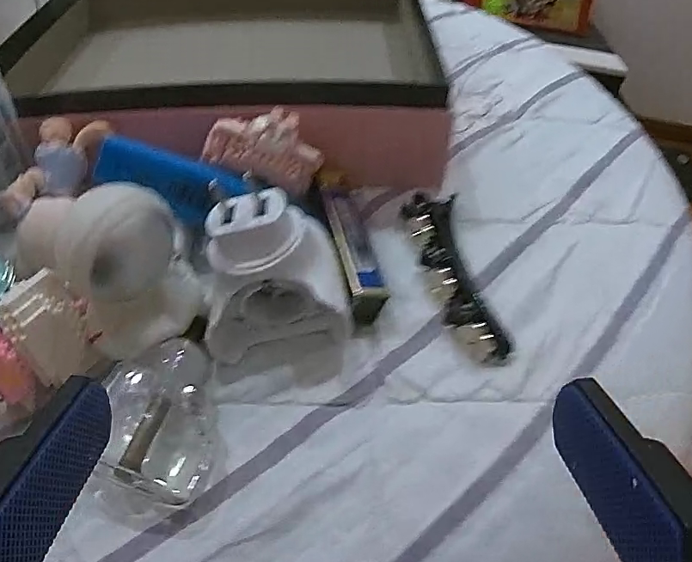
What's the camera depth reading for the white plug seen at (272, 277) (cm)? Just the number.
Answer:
18.8
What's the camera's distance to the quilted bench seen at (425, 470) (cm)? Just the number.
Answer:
17.5
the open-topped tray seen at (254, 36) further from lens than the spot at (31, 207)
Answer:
Yes.
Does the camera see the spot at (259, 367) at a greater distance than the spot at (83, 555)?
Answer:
Yes.
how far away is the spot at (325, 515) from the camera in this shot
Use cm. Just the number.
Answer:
16.4
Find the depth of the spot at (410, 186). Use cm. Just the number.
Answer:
27.0
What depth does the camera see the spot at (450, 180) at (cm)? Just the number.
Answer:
27.4
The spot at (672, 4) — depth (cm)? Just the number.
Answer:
121.8
